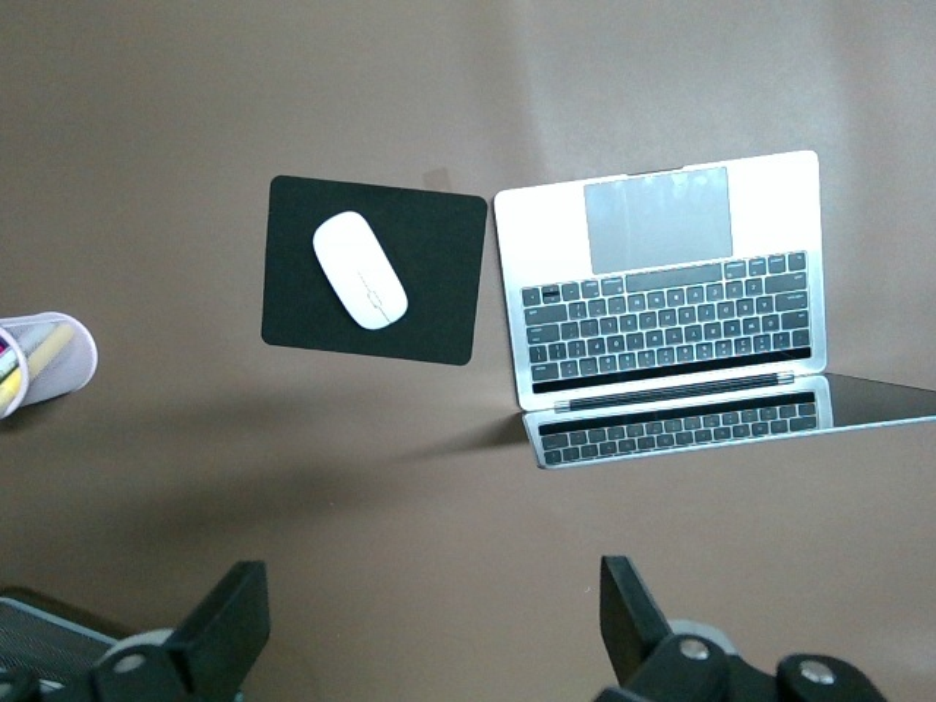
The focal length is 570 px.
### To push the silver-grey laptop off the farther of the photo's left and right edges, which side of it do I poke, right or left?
Right

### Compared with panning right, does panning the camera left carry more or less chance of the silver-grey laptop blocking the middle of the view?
Less

